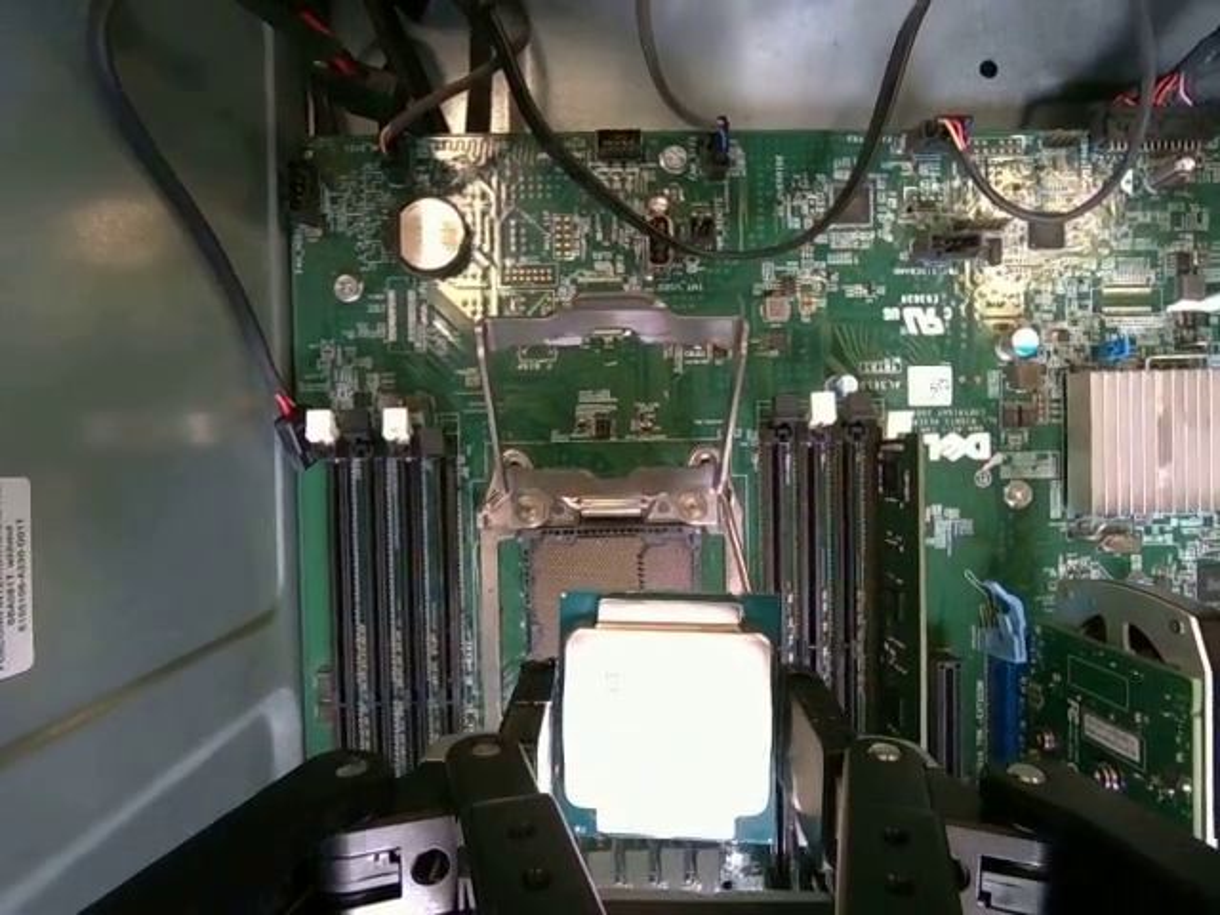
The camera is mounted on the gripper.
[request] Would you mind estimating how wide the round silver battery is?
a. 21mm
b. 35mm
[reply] a
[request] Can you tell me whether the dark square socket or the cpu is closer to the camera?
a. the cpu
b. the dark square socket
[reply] a
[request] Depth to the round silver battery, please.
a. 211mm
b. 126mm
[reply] a
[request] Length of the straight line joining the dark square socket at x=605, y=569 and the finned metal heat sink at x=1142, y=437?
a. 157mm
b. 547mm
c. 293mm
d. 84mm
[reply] a
